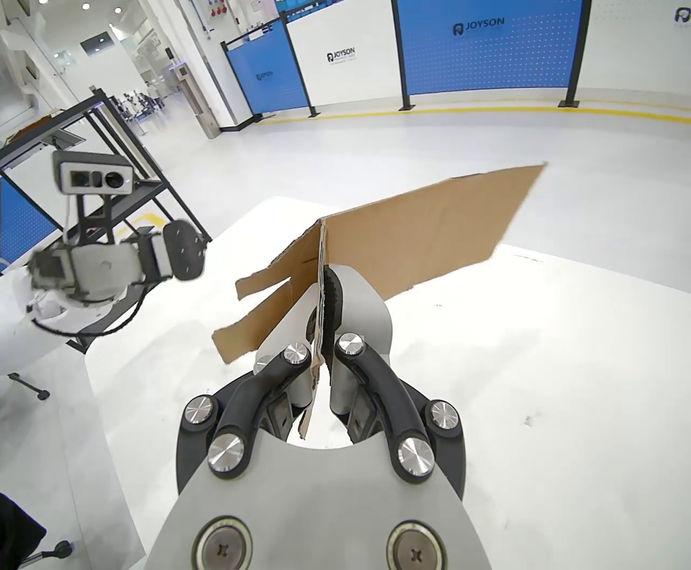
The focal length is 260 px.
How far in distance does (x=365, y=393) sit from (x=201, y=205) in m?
2.833

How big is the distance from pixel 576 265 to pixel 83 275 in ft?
1.824

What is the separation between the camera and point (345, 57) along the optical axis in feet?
8.332

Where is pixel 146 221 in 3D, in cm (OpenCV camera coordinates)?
(-179.2, -47.6, 238.3)

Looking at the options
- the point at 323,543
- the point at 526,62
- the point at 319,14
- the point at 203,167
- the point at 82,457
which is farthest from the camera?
the point at 203,167

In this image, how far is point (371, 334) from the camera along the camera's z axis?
9.4 centimetres

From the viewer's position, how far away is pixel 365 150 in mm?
2268

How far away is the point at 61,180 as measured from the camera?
215 mm

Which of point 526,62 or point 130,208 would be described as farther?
point 526,62

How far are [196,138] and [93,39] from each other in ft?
6.349

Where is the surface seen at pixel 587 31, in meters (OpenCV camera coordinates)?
(1.585, -1.500, 1.350)

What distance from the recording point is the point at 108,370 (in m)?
0.457

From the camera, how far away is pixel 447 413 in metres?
0.068

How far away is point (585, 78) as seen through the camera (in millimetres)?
1530

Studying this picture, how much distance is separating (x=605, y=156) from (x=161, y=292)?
7.485 feet

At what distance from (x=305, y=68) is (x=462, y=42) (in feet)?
5.928

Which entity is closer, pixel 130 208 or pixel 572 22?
pixel 130 208

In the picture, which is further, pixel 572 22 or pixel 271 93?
pixel 271 93

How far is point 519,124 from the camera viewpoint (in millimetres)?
1842

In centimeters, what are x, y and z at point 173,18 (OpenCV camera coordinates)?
(-195.3, -307.0, 284.5)

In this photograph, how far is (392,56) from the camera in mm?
2256

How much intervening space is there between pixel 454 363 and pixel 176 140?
499.3cm

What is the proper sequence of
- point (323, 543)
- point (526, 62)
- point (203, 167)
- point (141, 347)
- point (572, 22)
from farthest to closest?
point (203, 167)
point (526, 62)
point (572, 22)
point (141, 347)
point (323, 543)
